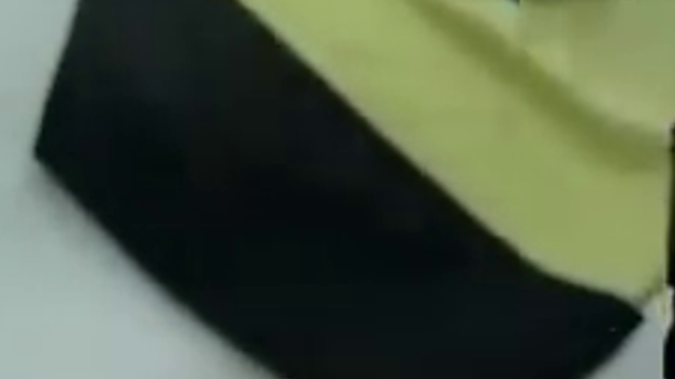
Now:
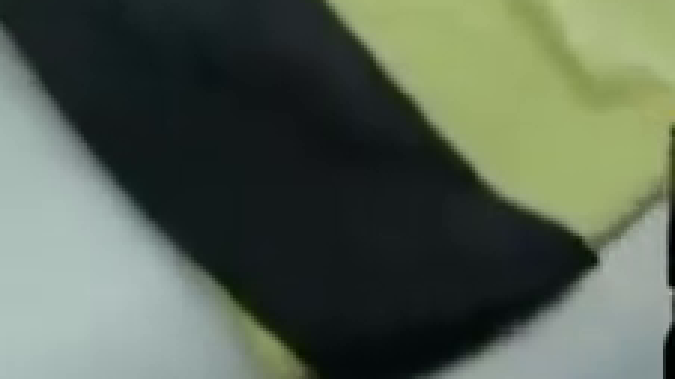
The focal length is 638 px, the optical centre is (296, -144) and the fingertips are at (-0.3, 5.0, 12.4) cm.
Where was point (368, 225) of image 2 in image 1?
[420, 296]
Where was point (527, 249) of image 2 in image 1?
[576, 316]
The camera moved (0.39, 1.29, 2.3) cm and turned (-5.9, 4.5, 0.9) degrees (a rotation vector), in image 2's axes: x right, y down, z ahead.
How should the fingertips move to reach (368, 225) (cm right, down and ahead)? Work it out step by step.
Same point in image 1: (420, 296)
Lens distortion: too large to triangulate
Estimated depth ≈ 18.9 cm
Right of the camera ≈ 2.5 cm
Down from the camera ≈ 12.5 cm
From the fingertips = (right, down, depth) - fingertips = (2.5, 12.5, 18.9) - (-0.3, 5.0, 12.4) = (2.8, 7.5, 6.5) cm
Between the fingers? no
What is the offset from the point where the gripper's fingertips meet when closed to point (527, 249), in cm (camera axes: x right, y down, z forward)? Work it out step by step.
Same point in image 1: (576, 316)
Lens distortion: too large to triangulate
Estimated depth ≈ 17.8 cm
Right of the camera ≈ 7.9 cm
Down from the camera ≈ 13.5 cm
From the fingertips = (right, down, depth) - fingertips = (7.9, 13.5, 17.8) - (-0.3, 5.0, 12.4) = (8.2, 8.5, 5.4) cm
Between the fingers? no
